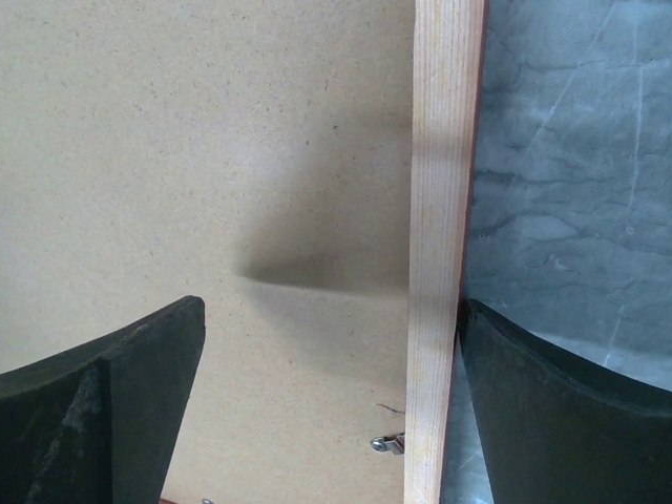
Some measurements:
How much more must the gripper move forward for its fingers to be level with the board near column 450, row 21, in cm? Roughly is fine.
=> 3 centimetres
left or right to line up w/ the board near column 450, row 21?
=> right
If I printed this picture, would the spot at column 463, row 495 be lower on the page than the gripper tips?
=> yes
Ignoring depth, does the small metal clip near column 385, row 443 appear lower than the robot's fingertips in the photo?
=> yes
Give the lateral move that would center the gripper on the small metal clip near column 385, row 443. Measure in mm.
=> right by 22 millimetres
